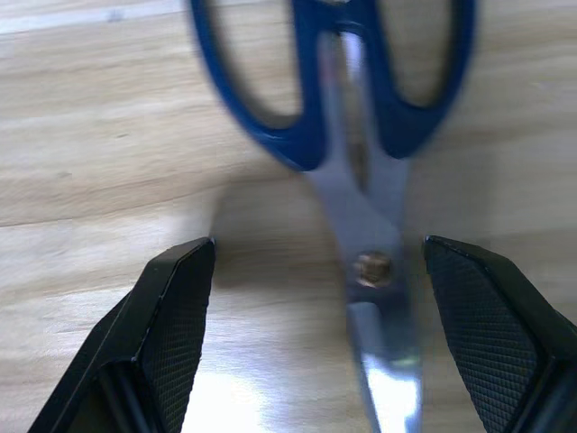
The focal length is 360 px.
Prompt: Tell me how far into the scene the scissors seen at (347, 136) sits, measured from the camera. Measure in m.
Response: 0.102

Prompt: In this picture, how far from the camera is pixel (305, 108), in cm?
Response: 10.2

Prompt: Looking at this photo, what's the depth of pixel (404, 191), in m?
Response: 0.103

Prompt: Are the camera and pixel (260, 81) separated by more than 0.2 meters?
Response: No

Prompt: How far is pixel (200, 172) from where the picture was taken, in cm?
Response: 10.7

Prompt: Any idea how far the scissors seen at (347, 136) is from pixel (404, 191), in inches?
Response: 0.9

